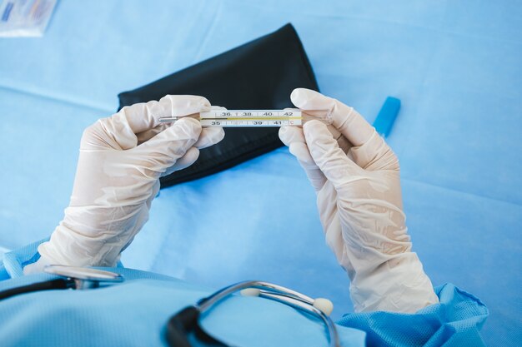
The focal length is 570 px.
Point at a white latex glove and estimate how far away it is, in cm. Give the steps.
Position in the image: (359, 206)
Edges: (309, 90), (404, 311)
Apparent span = √((404 - 309)² + (311 - 90)²) = 241 px
Physical span ≈ 17.8 cm
Distance from the camera = focal length × physical span / apparent span = 570 × 17.8 / 241 = 42.1 cm
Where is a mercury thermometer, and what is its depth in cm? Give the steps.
Position in the image: (256, 118)
Edges: (159, 120), (329, 116)
Apparent span = √((329 - 159)² + (120 - 116)²) = 170 px
Physical span ≈ 13.1 cm
Distance from the camera = focal length × physical span / apparent span = 570 × 13.1 / 170 = 43.9 cm
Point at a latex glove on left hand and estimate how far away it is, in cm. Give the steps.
Position in the image: (124, 179)
Edges: (32, 272), (191, 96)
Apparent span = √((191 - 32)² + (272 - 96)²) = 237 px
Physical span ≈ 17.6 cm
Distance from the camera = focal length × physical span / apparent span = 570 × 17.6 / 237 = 42.3 cm
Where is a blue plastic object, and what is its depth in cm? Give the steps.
Position in the image: (387, 116)
Edges: (380, 135), (394, 97)
Apparent span = √((394 - 380)² + (135 - 97)²) = 40 px
Physical span ≈ 3.7 cm
Distance from the camera = focal length × physical span / apparent span = 570 × 3.7 / 40 = 52.7 cm
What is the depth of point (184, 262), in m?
0.50
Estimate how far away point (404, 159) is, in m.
0.51
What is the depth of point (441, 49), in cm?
54.2
